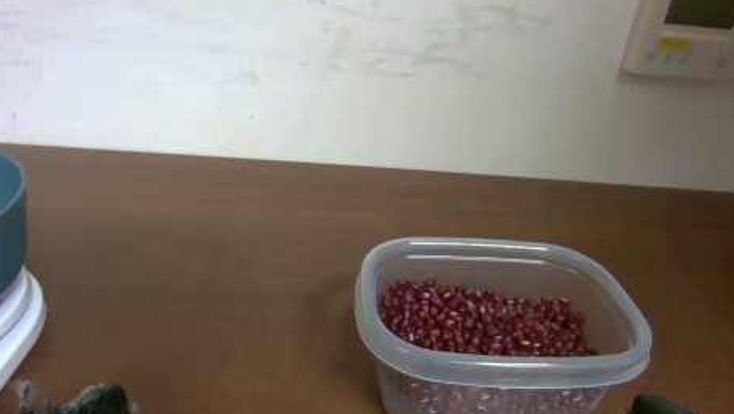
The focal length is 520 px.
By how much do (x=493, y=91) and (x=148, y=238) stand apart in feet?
1.319

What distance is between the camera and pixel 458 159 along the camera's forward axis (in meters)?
0.636

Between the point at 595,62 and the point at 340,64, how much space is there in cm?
29.2

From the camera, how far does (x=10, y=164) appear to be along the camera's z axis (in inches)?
12.70

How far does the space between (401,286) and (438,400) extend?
0.085 m

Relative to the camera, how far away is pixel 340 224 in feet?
1.648

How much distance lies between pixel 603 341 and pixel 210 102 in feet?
1.563

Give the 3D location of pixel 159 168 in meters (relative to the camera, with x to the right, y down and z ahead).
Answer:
(-0.230, -0.042, 0.580)

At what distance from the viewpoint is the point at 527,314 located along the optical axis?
0.326 meters

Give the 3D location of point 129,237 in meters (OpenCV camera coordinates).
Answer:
(-0.205, 0.026, 0.450)

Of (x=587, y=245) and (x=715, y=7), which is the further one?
(x=715, y=7)

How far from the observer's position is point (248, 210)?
51.3cm

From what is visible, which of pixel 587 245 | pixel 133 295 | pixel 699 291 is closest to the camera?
pixel 133 295

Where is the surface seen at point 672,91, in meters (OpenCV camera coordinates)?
(0.366, -0.138, 0.605)

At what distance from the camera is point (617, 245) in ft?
1.688

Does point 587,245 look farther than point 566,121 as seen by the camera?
No

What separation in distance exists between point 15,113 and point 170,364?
43.4 centimetres

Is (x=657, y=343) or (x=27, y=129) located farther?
(x=27, y=129)

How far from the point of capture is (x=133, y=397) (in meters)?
0.300

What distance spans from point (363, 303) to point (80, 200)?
0.359 metres

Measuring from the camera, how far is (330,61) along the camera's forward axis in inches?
22.71

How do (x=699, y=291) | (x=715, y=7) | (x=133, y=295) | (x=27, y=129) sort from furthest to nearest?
1. (x=27, y=129)
2. (x=715, y=7)
3. (x=699, y=291)
4. (x=133, y=295)

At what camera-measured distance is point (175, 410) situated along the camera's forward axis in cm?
29.3
